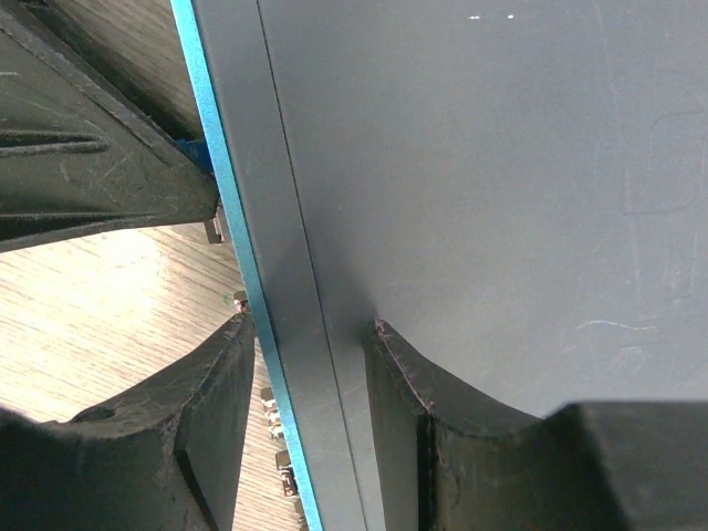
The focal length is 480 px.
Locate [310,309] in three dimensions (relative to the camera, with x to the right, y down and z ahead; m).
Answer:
(-0.013, 0.013, 0.144)

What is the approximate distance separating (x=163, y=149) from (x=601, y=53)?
127 millimetres

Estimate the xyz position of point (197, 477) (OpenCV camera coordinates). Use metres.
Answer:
(-0.026, 0.035, 0.078)

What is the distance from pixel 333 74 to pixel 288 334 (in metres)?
0.075

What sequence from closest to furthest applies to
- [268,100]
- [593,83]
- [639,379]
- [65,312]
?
[268,100], [593,83], [65,312], [639,379]

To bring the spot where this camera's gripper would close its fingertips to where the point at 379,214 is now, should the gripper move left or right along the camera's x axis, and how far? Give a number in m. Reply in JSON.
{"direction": "right", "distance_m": 0.022}

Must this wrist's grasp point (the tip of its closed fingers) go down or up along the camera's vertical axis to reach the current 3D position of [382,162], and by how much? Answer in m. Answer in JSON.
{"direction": "up", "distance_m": 0.049}

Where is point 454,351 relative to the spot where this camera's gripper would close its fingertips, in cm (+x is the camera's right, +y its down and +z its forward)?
(4.8, 0.9, 1.5)

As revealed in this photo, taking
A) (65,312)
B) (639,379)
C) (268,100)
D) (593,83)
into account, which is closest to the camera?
(268,100)

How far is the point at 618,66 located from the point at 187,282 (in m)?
0.158

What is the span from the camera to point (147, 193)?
0.125 m

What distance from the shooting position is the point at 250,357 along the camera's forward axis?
0.461ft

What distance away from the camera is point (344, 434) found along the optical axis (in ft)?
0.531

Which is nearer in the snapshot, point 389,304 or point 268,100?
point 268,100

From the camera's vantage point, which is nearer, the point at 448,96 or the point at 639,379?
the point at 448,96

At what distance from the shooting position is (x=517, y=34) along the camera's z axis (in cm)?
13.5

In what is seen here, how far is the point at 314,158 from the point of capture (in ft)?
0.431

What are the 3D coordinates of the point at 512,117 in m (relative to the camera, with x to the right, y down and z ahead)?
(0.046, -0.043, 0.143)

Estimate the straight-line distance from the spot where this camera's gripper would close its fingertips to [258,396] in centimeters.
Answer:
6.6

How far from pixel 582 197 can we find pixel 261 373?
13.4 cm

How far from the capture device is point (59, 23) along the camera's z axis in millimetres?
141

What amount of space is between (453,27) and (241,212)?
0.075m

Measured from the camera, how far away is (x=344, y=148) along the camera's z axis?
0.435ft

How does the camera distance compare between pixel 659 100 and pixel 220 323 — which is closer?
pixel 659 100

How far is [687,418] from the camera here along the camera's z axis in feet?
0.115

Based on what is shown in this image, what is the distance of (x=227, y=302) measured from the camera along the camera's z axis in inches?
7.18

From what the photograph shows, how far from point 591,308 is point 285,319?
10.8 cm
